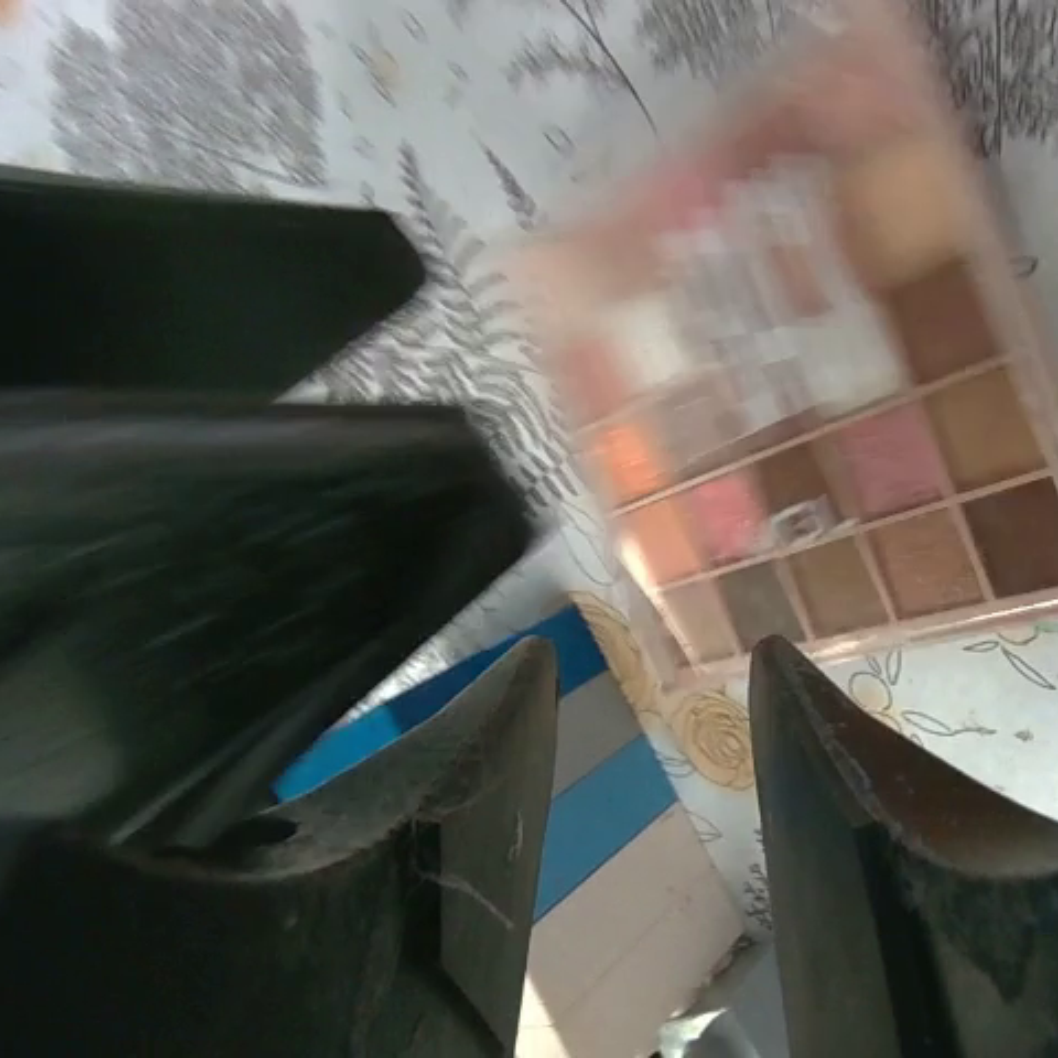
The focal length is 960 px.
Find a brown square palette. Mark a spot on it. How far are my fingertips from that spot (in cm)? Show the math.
Where the fingertips would meet: pixel (651, 657), depth: about 14.9 cm
Brown square palette: pixel (832, 450), depth: about 19.1 cm
Forward = object depth - fingertip depth = 19.1 - 14.9 = 4.2 cm
Right of the fingertips: about 3.6 cm
Down from the fingertips: about -3.6 cm
Total distance = sqrt(forward^2 + right^2 + down^2) = sqrt(4.2^2 + 3.6^2 + (-3.6)^2) = 6.6 cm
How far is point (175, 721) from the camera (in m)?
0.077
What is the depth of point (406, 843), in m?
0.070
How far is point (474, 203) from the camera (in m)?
0.233
